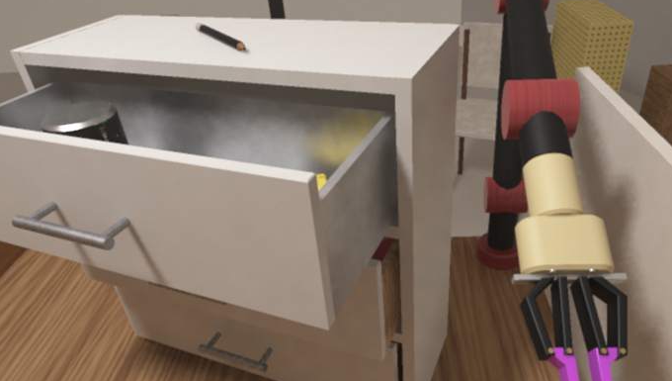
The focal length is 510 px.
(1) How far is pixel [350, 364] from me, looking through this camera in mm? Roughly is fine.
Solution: 642 mm
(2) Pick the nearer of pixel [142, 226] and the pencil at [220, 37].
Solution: Pixel [142, 226]
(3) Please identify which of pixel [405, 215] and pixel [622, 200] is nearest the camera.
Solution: Pixel [405, 215]
